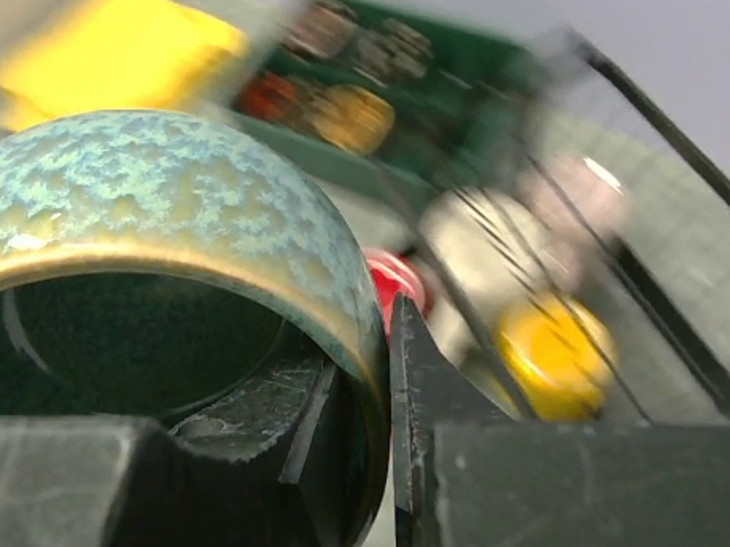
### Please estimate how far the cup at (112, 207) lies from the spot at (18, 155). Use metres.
0.024

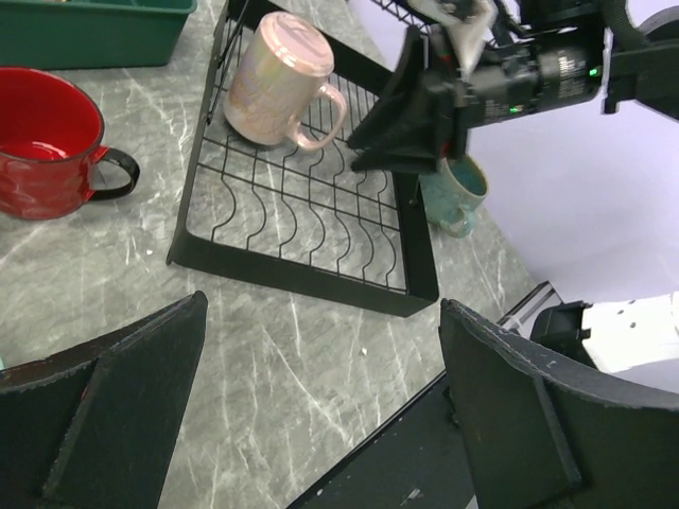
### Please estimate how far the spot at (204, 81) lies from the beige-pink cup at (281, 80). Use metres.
0.151

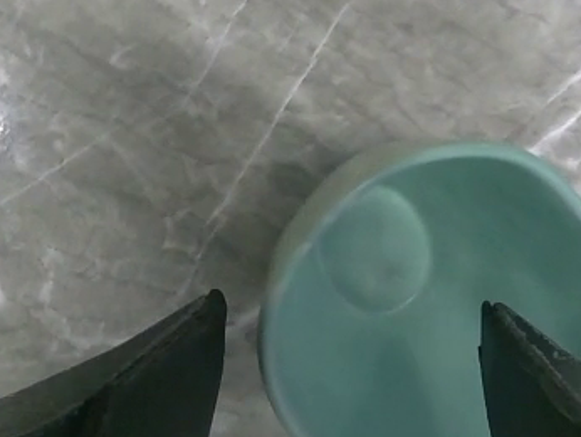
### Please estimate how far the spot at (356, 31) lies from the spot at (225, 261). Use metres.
0.074

